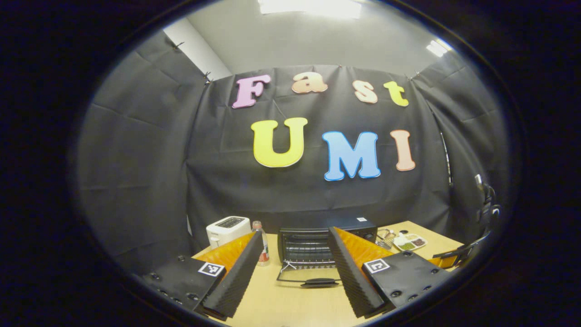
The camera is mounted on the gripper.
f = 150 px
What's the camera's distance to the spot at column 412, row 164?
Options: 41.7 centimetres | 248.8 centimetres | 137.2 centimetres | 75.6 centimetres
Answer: 75.6 centimetres
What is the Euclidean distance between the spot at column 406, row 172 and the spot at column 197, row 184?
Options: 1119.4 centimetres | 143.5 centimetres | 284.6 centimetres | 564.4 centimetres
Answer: 143.5 centimetres
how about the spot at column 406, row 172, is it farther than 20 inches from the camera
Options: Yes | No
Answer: Yes
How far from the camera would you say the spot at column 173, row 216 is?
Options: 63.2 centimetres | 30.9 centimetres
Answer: 63.2 centimetres
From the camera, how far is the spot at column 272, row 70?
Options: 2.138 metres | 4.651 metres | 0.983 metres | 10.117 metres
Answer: 0.983 metres
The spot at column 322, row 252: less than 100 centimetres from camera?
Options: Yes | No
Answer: Yes
